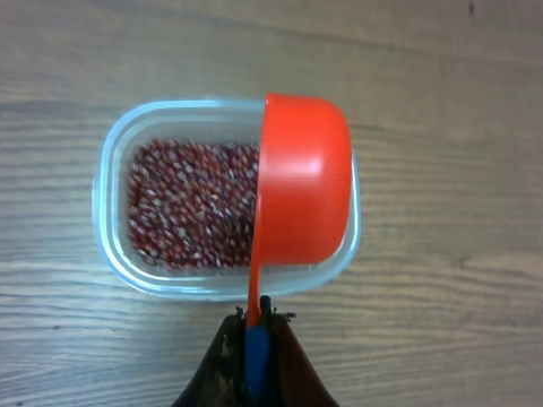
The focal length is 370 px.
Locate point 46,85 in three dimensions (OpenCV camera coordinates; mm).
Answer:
(-169, -89, 271)

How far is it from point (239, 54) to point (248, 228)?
15.2cm

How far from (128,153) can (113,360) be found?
147 mm

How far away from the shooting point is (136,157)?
0.240 metres

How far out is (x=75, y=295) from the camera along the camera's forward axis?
0.256 meters

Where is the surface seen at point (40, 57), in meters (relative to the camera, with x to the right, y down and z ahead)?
(-0.175, -0.111, 0.272)

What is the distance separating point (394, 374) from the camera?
0.997 feet

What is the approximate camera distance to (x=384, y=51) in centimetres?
34.9

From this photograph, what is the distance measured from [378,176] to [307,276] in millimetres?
143

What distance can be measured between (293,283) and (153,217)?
10.0cm

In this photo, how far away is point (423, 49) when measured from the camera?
361mm

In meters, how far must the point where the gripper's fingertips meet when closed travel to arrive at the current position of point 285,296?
0.201

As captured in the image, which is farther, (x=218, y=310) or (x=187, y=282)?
(x=218, y=310)

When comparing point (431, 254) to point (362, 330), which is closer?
point (362, 330)

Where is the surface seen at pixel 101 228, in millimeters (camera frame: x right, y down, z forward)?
(-93, 14, 198)

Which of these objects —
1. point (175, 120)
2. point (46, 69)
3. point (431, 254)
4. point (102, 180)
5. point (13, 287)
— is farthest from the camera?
point (431, 254)

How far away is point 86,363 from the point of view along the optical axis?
252mm

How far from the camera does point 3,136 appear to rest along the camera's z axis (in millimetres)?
259

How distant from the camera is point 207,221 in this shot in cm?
25.6

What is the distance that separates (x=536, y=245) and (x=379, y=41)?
250 millimetres

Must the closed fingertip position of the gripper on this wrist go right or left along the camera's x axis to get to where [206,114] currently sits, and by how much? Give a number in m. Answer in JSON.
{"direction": "left", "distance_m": 0.039}

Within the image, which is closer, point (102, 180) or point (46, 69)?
point (102, 180)

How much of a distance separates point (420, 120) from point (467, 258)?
0.135 metres

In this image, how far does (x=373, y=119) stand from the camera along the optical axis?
335 mm

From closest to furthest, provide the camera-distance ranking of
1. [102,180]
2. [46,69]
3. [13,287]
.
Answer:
[102,180] → [13,287] → [46,69]

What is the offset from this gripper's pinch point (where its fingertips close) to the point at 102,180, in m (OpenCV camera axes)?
(-0.092, -0.047, 0.107)

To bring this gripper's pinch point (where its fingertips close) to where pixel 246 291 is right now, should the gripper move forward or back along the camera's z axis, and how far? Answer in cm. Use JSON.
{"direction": "forward", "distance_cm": 12.1}
